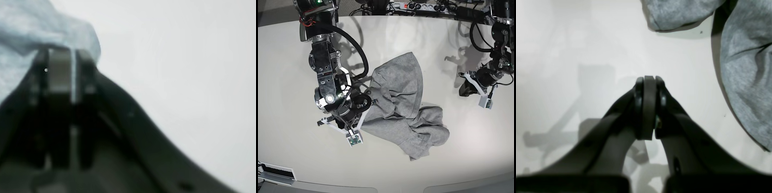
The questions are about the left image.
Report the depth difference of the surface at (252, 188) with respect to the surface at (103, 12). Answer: My estimate is 4 centimeters.
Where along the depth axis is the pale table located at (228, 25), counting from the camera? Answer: Maybe 28 centimeters.
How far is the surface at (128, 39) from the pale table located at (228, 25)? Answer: About 10 centimeters.
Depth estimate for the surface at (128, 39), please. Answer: The surface at (128, 39) sits about 24 centimeters away.
